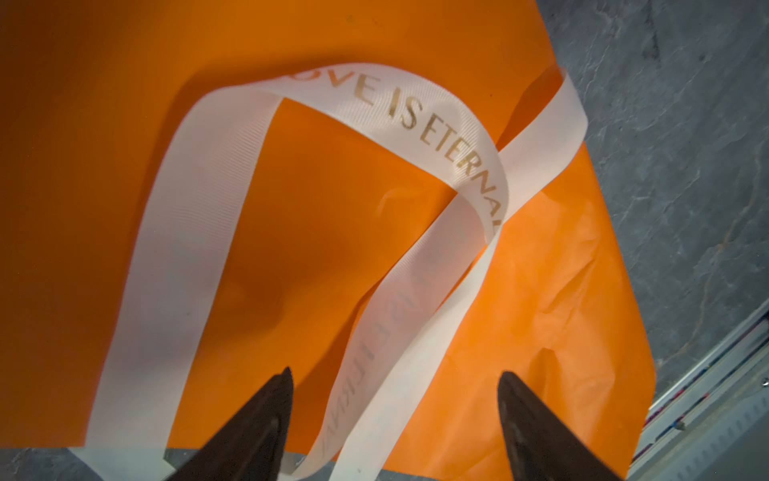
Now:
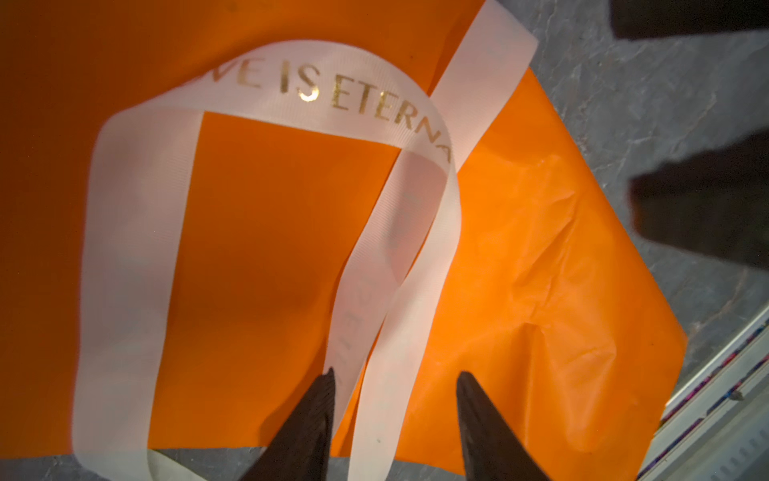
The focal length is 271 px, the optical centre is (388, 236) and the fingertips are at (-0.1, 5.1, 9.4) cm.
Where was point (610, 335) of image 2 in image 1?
[611, 365]
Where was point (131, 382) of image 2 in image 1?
[162, 367]
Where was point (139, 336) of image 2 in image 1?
[179, 316]
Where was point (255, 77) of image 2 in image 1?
[370, 95]
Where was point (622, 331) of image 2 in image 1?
[619, 362]
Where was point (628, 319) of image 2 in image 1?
[621, 350]
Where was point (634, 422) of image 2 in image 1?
[619, 443]
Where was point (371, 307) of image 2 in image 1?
[403, 323]
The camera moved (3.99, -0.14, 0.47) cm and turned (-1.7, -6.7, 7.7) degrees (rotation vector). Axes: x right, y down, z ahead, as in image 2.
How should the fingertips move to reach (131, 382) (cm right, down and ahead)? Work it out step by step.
In image 1: (162, 367)
Lens distortion: small
Corrected for the turn = (162, 367) rotated by (1.7, 6.7, -7.7) degrees = (230, 372)
Parallax in x = 230 - 131 = 99 px
Pixels from centre = 230 - 388 = -158 px
Depth = (focal length · move right - pixels from centre · move ahead) / parallax = (271 · 3.99 - (-158) · 0.47) / 99 = (1081.29 - (-74.26)) / 99 = 1155.55 / 99 = 11.7 cm
Right of the camera ≈ -11.1 cm
Down from the camera ≈ 5.9 cm
From the fingertips = (right, down, depth) - fingertips = (-11.1, 5.9, 11.7) - (-0.1, 5.1, 9.4) = (-11.0, 0.8, 2.3) cm
Would closing now pinch that exact spot? no
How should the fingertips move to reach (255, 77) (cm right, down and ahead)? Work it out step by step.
In image 1: (370, 95)
Lens distortion: small
Corrected for the turn = (370, 95) rotated by (1.7, 6.7, -7.7) degrees = (382, 87)
Parallax in x = 382 - 255 = 127 px
Pixels from centre = 382 - 388 = -6 px
Depth = (focal length · move right - pixels from centre · move ahead) / parallax = (271 · 3.99 - (-6) · 0.47) / 127 = (1081.29 - (-2.82)) / 127 = 1084.11 / 127 = 8.5 cm
Right of the camera ≈ -4.2 cm
Down from the camera ≈ -4.7 cm
From the fingertips = (right, down, depth) - fingertips = (-4.2, -4.7, 8.5) - (-0.1, 5.1, 9.4) = (-4.1, -9.8, -0.9) cm
Would closing now pinch that exact spot? no
